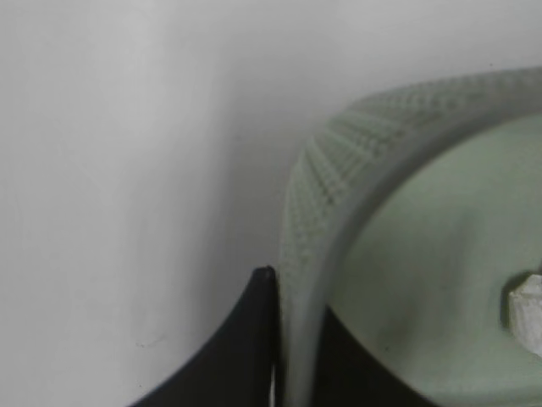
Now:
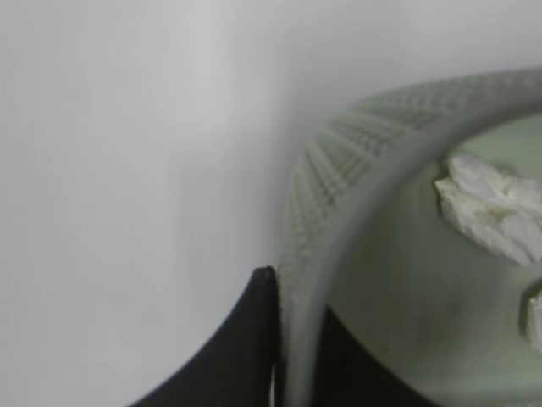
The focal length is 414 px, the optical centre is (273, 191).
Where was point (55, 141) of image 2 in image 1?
out of view
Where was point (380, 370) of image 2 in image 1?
on the gripper
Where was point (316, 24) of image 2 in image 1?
[224, 17]
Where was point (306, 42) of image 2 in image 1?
[214, 35]
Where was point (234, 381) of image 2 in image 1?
on the gripper
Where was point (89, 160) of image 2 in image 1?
out of view
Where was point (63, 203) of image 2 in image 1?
out of view
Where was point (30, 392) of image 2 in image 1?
out of view
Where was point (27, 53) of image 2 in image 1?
out of view
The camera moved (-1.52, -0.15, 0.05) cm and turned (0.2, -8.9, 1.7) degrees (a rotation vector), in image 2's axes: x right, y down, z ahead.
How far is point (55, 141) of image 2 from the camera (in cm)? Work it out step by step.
In image 1: out of view, so can't triangulate
Depth ≈ 22.7 cm
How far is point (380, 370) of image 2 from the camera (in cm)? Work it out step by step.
In image 1: it moves with the camera, so can't triangulate
Depth ≈ 7.2 cm
